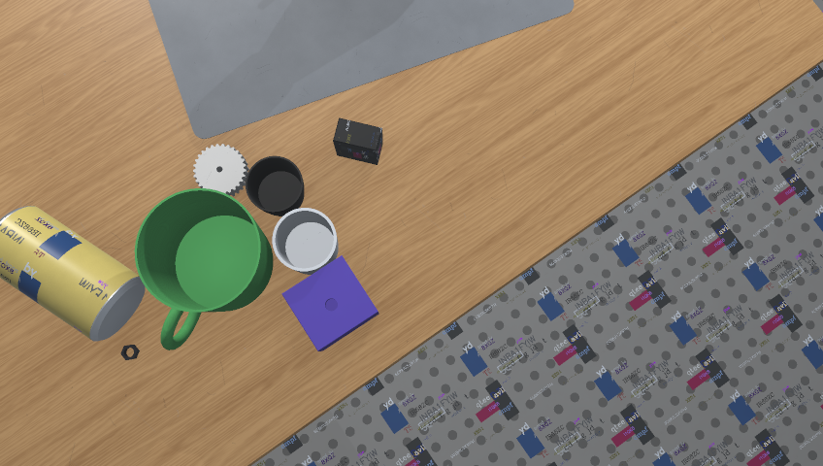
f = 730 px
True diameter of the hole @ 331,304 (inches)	0.4 inches
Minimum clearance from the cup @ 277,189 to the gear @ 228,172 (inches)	0.4 inches
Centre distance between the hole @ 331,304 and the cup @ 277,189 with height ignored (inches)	4.6 inches
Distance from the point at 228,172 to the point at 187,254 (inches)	3.3 inches
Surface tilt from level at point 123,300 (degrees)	89°
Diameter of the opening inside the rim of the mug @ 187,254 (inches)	3.8 inches
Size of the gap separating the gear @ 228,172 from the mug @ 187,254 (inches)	0.6 inches
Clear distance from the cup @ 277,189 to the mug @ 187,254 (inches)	0.4 inches
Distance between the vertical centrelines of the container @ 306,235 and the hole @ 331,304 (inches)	2.4 inches
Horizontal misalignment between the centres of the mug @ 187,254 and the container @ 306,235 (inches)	3.2 inches
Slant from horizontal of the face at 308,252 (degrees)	0°
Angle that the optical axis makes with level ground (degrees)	81°
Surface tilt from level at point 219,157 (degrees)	0°
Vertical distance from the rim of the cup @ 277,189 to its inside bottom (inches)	1.5 inches
